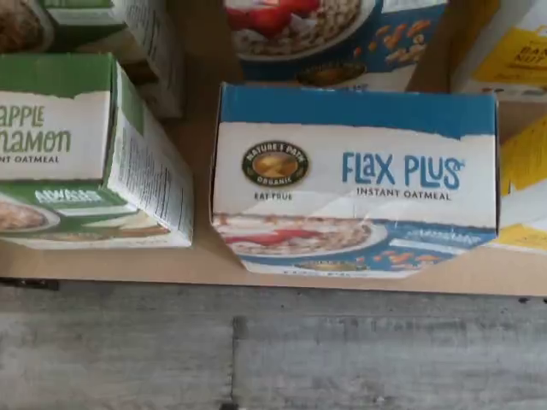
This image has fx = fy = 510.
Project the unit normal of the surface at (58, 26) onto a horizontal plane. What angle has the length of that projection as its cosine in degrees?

7

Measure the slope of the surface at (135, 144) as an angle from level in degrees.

89

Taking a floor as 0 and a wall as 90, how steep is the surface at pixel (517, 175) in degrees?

90

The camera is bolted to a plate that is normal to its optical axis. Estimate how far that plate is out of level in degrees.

9

